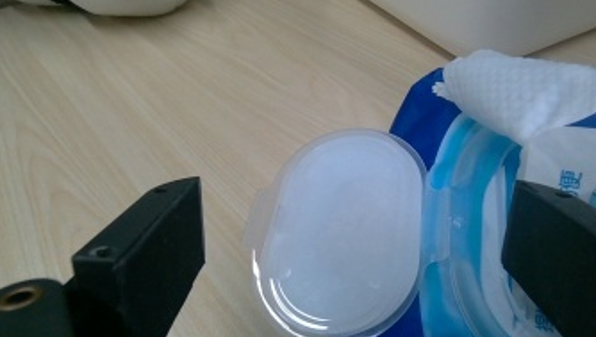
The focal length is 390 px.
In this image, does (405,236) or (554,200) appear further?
(405,236)

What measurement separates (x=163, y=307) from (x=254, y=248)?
0.07 meters

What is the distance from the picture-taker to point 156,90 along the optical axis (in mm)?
296

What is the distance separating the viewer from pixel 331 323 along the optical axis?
4.88 inches

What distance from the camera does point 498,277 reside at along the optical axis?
0.11m

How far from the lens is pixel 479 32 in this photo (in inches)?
9.85

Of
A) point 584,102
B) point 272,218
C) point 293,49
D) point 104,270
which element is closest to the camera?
point 104,270

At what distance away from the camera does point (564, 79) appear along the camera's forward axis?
4.14 inches

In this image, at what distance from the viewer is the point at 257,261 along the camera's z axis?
148 mm

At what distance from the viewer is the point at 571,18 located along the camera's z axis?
263mm

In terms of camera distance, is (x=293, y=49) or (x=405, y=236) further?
(x=293, y=49)

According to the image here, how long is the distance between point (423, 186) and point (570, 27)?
22.4cm

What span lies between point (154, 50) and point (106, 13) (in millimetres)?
73

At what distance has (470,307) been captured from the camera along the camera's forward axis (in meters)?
0.11

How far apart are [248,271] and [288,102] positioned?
12.9 cm

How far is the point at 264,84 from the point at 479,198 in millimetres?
194

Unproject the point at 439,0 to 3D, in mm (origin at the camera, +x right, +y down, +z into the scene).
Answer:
(100, -119, 269)

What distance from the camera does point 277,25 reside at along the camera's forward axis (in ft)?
1.14

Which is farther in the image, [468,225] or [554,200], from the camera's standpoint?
[468,225]

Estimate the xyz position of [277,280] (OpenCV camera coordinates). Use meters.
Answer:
(-0.007, 0.040, 0.140)

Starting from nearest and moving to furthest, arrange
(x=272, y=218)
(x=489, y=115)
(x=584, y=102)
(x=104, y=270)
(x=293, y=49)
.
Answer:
(x=104, y=270) < (x=584, y=102) < (x=489, y=115) < (x=272, y=218) < (x=293, y=49)

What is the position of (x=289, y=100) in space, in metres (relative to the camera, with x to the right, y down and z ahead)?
(-0.005, -0.047, 0.271)
